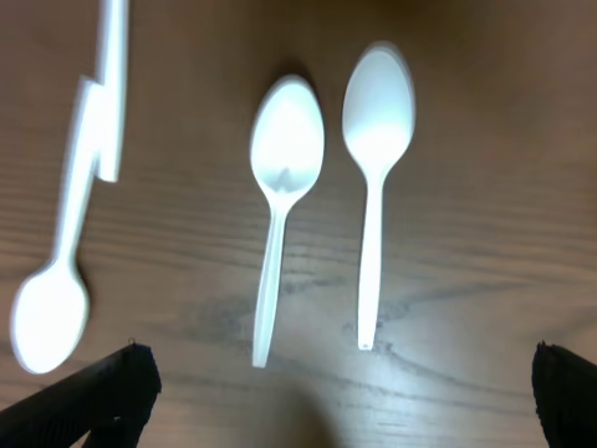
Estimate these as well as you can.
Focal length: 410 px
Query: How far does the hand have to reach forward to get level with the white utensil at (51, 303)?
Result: Ignoring sideways offset, the white utensil at (51, 303) is ahead of the fingertips along the gripper's axis by 4.8 inches.
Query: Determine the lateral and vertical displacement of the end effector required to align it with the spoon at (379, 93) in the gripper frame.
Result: Depth aside, aligning with the spoon at (379, 93) needs a move of 0.8 inches to the right and 1.6 inches up.
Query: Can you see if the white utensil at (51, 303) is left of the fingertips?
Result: yes
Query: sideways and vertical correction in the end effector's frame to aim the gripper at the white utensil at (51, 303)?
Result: To line the gripper up with the white utensil at (51, 303) in its own frame, it should move 6.7 inches to the left and 2.9 inches down.
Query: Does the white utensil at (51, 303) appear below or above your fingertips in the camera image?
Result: In the camera image, the white utensil at (51, 303) is above the fingertips.
